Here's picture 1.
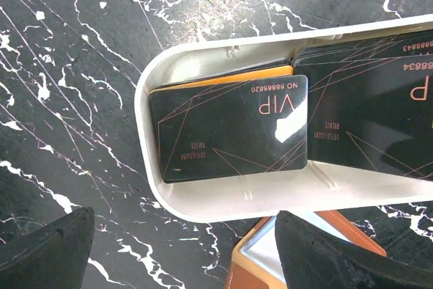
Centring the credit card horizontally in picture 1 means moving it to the left.
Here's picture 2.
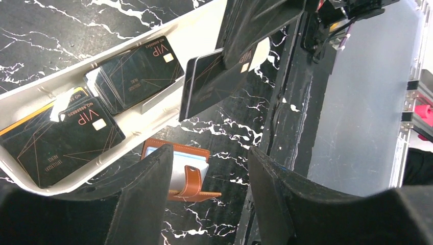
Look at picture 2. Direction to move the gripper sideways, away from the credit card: right.
